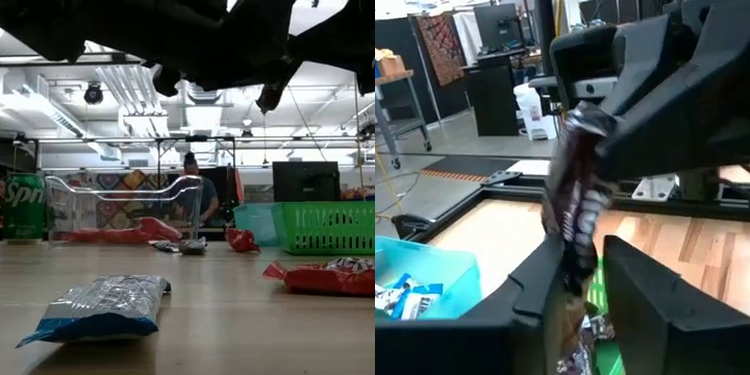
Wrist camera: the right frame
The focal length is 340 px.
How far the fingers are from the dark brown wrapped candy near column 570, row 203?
Distance is 1.8cm.
